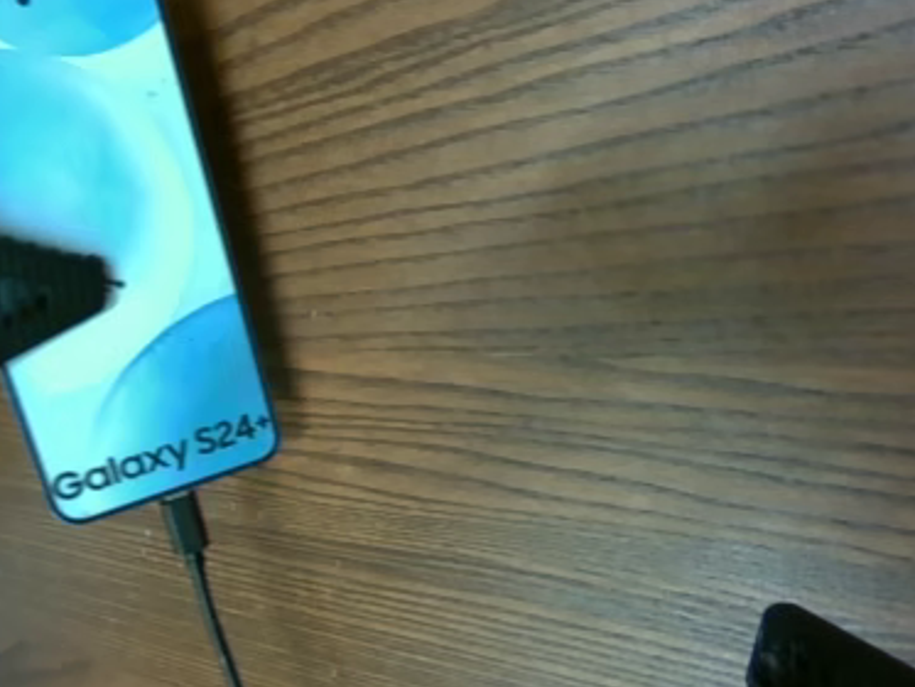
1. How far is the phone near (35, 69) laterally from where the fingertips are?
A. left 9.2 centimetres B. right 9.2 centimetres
A
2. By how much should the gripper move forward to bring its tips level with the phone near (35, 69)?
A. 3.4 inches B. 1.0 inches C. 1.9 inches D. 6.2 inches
D
